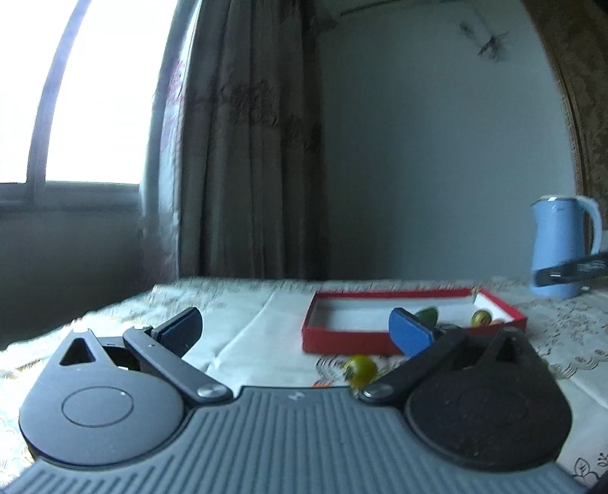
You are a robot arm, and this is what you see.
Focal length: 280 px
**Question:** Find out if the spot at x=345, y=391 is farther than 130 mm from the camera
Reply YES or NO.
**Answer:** NO

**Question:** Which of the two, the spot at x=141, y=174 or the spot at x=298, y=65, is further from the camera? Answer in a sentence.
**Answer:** Of the pair the spot at x=141, y=174 and the spot at x=298, y=65, the one farther out is the spot at x=298, y=65.

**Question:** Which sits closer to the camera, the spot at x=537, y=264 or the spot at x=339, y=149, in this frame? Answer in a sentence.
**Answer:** Checking the spot at x=537, y=264 against the spot at x=339, y=149, the one with less depth is the spot at x=537, y=264.

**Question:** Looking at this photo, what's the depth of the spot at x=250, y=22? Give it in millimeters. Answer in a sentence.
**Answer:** Along the camera's viewing axis, the spot at x=250, y=22 is 944 mm out.

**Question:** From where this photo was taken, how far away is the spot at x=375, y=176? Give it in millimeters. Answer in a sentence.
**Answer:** The spot at x=375, y=176 appears at a camera distance of 1319 mm.

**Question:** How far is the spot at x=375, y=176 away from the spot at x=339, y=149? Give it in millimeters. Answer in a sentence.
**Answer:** The straight-line distance between the spot at x=375, y=176 and the spot at x=339, y=149 is 239 mm.

